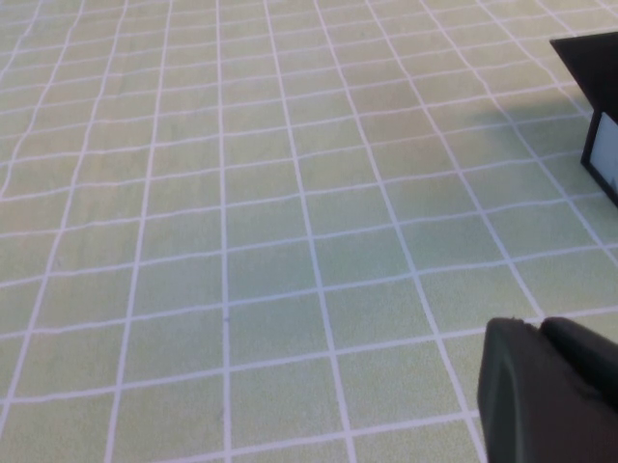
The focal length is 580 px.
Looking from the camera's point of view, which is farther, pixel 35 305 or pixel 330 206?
pixel 330 206

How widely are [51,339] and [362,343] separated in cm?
15.0

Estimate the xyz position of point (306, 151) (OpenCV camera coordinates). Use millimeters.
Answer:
(1, -58, 385)

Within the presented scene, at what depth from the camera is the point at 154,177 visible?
1.240ft

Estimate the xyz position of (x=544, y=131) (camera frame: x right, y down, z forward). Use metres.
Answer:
(0.153, -0.069, 0.376)

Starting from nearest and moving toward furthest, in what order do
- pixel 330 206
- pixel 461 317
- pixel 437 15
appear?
pixel 461 317 → pixel 330 206 → pixel 437 15

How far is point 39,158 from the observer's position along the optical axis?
40.7 cm

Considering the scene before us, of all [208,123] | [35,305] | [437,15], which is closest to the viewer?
[35,305]

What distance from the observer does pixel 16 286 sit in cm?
31.4

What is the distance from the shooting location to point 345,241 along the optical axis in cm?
31.7

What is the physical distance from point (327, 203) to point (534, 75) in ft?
0.664

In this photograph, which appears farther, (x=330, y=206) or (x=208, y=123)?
(x=208, y=123)

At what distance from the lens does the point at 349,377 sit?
0.829 ft

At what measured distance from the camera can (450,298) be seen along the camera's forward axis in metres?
0.280

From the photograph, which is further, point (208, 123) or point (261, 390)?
point (208, 123)

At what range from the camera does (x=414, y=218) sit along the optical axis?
1.067 feet

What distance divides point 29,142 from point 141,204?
0.128 m

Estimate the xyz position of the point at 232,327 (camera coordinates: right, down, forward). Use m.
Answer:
(-0.035, 0.042, 0.280)

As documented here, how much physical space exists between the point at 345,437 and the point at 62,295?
0.551ft

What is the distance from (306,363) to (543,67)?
31.1 cm

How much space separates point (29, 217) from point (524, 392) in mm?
342

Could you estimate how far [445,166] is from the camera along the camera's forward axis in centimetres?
35.9

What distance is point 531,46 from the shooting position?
46.4 cm
